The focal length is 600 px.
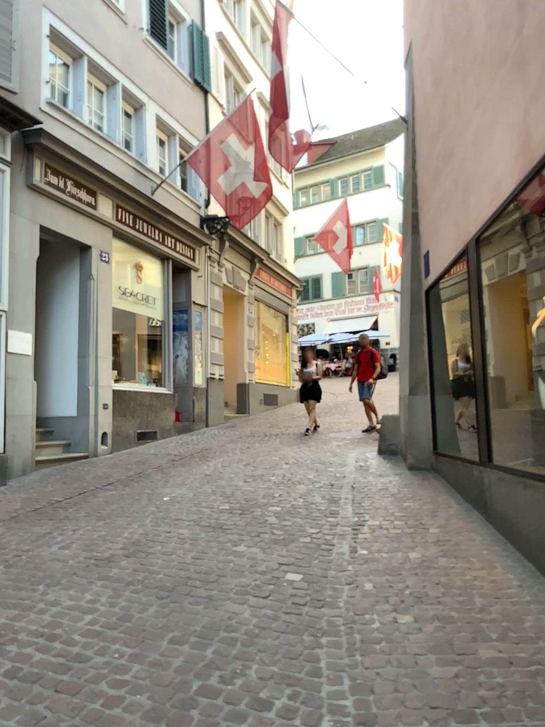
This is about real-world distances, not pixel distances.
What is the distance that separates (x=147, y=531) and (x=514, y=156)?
3.64m

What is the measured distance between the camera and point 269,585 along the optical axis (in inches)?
136

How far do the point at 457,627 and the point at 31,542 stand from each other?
2829mm

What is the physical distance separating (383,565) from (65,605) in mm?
1881

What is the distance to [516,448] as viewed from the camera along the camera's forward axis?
4371mm

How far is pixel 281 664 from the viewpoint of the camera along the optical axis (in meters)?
2.60

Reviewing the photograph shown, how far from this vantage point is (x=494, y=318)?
4.71m

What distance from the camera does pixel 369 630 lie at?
290cm

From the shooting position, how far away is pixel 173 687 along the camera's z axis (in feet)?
7.90

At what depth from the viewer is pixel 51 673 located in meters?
2.46

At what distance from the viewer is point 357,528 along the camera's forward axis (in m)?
4.53

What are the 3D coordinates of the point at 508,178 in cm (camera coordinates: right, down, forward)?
(157, -117, 398)

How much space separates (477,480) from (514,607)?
1.81 metres

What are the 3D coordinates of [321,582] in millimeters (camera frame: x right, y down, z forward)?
(288, 1321, 3506)

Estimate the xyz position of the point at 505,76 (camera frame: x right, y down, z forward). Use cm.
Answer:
(152, -181, 391)

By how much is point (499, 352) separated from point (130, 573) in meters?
3.14

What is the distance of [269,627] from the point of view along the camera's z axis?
2930 millimetres
